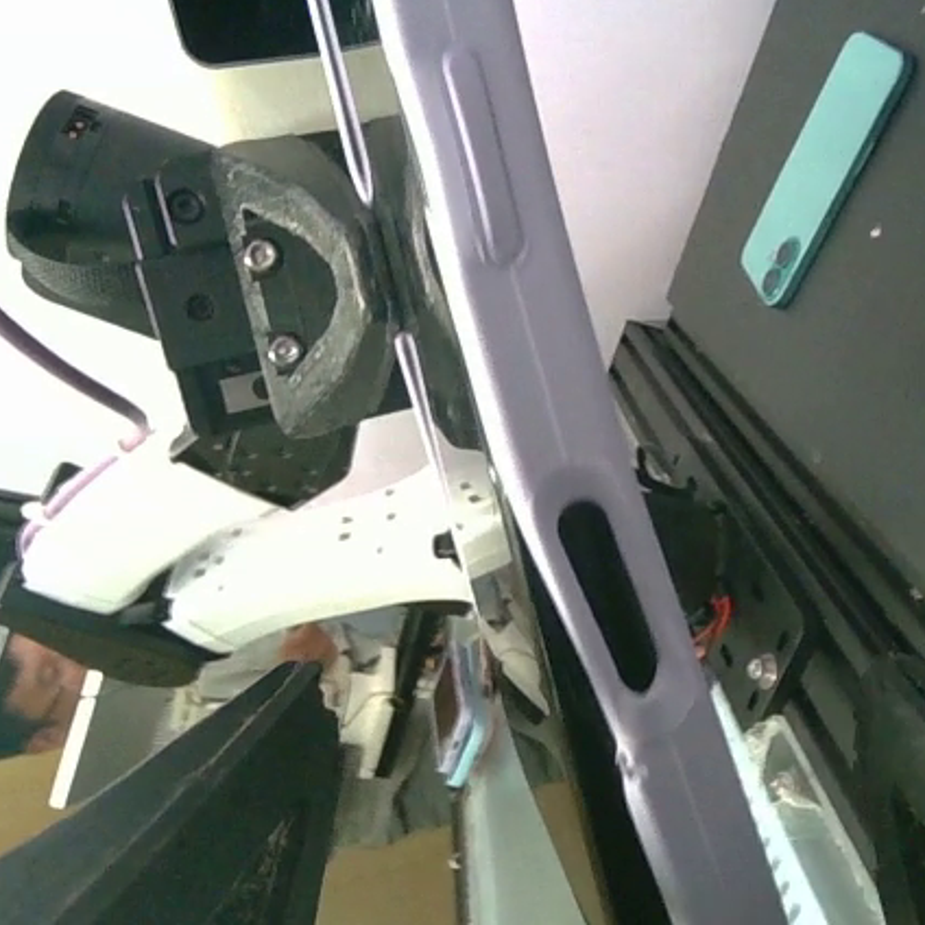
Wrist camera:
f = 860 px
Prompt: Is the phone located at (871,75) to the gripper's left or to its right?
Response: right

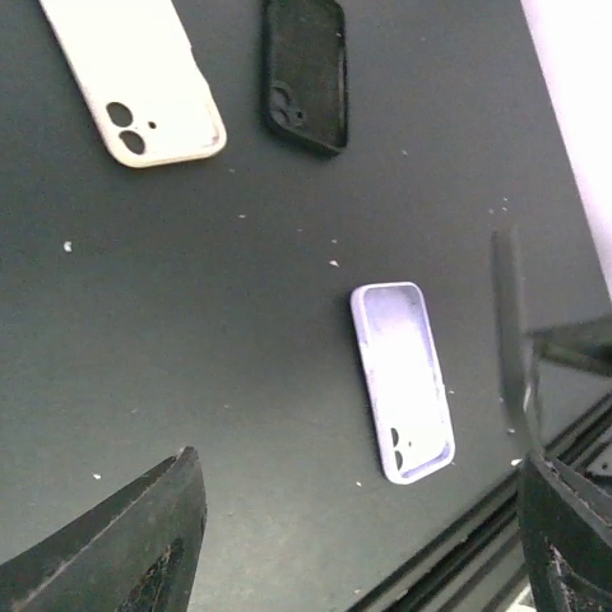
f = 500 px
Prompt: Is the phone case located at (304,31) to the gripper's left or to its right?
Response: left

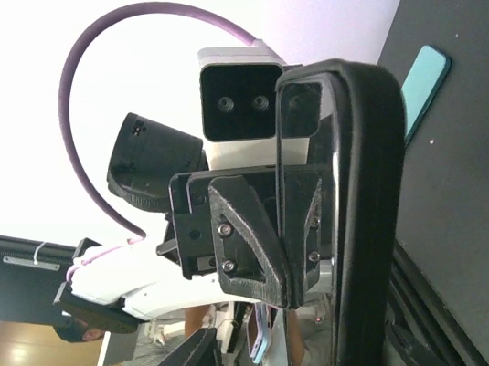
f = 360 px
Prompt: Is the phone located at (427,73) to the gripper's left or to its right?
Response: right

